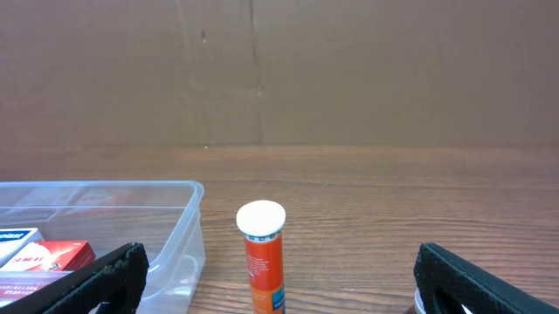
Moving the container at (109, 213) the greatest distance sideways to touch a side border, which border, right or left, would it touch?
right
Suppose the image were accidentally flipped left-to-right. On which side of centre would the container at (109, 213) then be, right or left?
right
